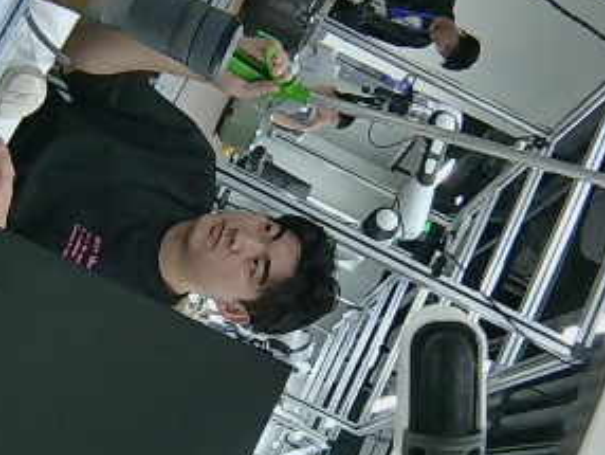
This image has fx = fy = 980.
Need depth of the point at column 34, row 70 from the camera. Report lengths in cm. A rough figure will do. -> 115cm
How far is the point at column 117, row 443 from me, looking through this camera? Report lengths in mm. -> 646mm
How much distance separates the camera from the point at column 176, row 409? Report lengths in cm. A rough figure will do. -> 65cm
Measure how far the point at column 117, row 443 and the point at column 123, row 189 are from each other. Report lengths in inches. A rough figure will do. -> 39in
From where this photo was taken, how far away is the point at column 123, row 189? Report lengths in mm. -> 1593mm
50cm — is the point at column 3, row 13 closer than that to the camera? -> nope
